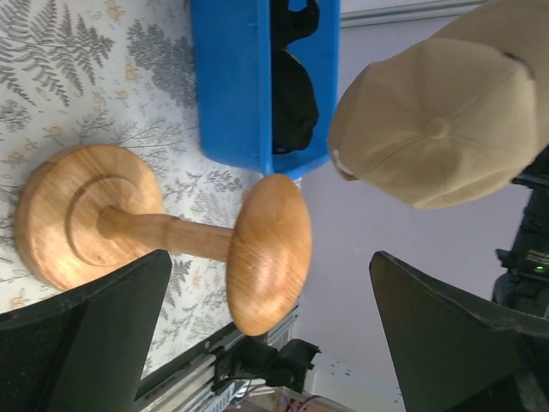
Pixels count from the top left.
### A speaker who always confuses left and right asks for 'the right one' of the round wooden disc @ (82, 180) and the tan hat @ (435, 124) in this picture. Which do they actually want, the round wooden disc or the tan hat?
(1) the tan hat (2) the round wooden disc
2

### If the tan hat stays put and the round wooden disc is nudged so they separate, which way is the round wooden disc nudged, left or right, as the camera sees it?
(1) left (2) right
1

